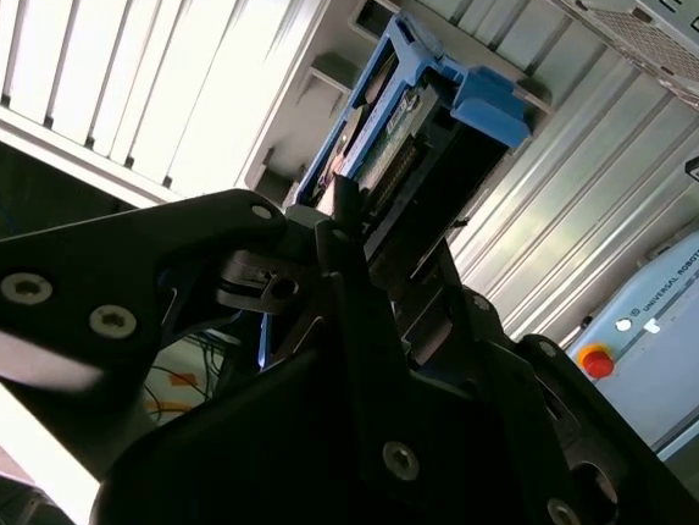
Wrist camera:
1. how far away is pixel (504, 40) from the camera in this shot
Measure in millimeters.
401
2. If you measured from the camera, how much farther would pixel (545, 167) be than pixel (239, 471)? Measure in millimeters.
398
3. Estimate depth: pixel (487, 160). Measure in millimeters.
128
